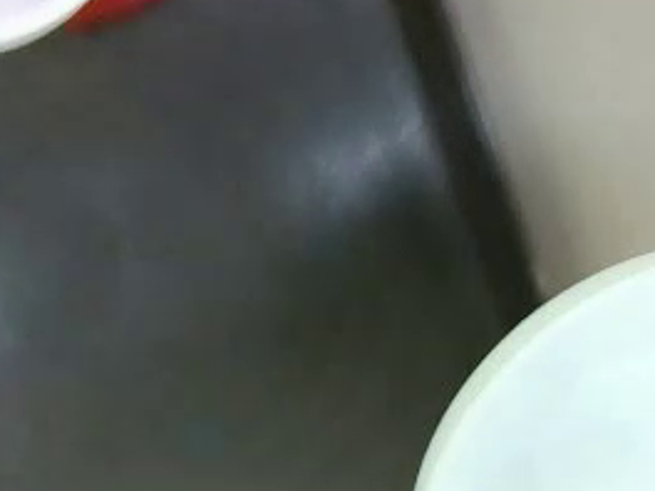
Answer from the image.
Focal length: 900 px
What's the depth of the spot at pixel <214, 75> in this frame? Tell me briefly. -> In this image, the depth of the spot at pixel <214, 75> is roughly 31.4cm.
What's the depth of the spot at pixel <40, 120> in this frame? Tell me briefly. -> In this image, the depth of the spot at pixel <40, 120> is roughly 31.7cm.
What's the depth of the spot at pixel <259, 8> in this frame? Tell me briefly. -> In this image, the depth of the spot at pixel <259, 8> is roughly 30.9cm.
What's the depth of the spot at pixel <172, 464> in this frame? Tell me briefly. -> In this image, the depth of the spot at pixel <172, 464> is roughly 34.3cm.
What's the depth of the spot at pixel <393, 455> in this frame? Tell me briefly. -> In this image, the depth of the spot at pixel <393, 455> is roughly 34.1cm.
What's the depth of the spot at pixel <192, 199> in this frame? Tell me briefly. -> In this image, the depth of the spot at pixel <192, 199> is roughly 32.2cm.
